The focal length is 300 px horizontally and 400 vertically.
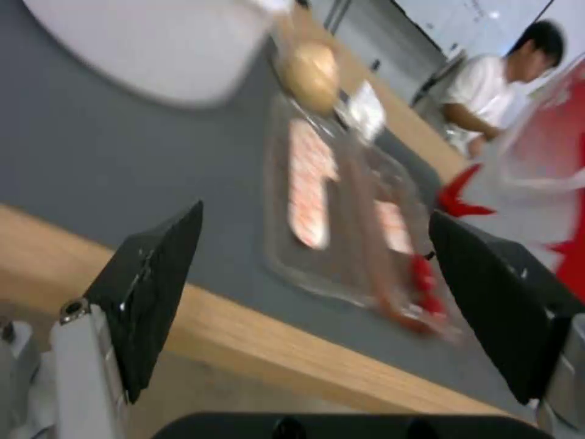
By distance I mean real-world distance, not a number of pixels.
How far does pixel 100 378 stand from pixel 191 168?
17.3 cm

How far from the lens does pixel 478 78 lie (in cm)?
184.9

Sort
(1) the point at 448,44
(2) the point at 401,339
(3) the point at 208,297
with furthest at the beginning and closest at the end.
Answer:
(1) the point at 448,44 → (2) the point at 401,339 → (3) the point at 208,297

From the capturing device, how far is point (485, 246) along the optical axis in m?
0.091

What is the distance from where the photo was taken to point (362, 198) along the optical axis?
336 millimetres

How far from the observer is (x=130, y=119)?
20.9cm

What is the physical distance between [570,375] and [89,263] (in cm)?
18.8

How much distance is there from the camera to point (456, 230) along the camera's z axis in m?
0.106

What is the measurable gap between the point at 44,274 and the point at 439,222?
17.8 cm

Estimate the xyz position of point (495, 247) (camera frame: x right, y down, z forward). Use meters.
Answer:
(0.062, 0.006, 0.089)

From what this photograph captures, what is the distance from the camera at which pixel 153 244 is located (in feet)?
0.296

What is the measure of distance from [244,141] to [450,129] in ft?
6.617

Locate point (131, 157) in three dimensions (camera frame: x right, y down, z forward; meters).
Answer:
(-0.106, -0.032, 0.195)

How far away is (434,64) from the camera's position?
3053mm

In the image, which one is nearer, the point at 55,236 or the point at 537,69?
the point at 55,236

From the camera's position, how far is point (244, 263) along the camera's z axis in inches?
8.11

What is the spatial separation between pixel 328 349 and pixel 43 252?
173 millimetres

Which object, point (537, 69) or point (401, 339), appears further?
point (537, 69)

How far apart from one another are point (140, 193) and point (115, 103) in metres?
0.063

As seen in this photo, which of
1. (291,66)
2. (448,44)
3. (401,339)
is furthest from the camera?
(448,44)

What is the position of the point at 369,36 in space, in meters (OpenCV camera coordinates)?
(0.765, -1.359, 2.900)

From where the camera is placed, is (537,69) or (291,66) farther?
(537,69)

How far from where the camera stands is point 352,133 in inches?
16.91
